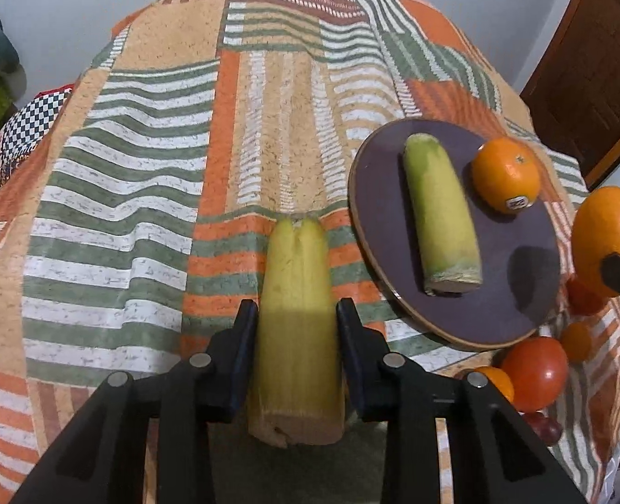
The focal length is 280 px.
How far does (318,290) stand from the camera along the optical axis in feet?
0.37

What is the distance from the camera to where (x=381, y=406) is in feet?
0.22

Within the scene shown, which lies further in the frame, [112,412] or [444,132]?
[444,132]

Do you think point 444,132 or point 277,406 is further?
point 444,132

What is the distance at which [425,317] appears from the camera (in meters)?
0.15

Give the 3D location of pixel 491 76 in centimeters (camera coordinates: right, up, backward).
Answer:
(31.7, 29.1, -33.7)

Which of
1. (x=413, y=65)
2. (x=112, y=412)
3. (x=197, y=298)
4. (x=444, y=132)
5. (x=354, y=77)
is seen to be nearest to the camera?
(x=112, y=412)

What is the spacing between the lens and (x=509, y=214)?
0.641ft

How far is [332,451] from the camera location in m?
0.12

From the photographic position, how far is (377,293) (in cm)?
15.9

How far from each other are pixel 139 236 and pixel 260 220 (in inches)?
2.95

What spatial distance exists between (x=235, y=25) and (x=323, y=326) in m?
0.32

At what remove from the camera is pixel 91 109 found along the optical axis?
0.17 metres

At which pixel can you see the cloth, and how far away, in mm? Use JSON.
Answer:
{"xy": [114, 168], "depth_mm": 164}

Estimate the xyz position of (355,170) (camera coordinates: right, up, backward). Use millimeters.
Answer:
(31, 53, -180)

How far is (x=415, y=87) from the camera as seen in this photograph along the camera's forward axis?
0.26 m

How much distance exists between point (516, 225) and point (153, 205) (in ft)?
0.91

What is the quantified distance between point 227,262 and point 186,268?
0.082 ft
